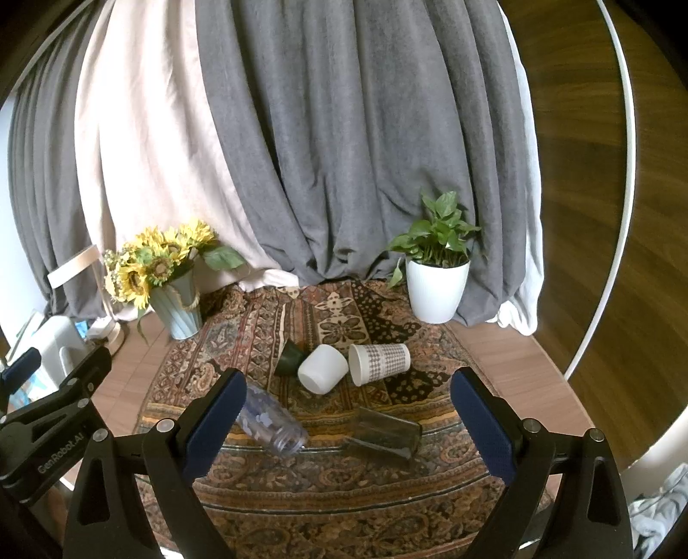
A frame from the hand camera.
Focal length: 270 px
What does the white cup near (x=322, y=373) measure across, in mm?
Roughly 84 mm
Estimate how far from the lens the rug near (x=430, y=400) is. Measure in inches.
Roughly 15.7 in
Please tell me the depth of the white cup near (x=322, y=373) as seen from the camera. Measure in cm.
Roughly 40.3 cm
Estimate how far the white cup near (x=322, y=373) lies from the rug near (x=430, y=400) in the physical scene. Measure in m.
Roughly 0.184 m
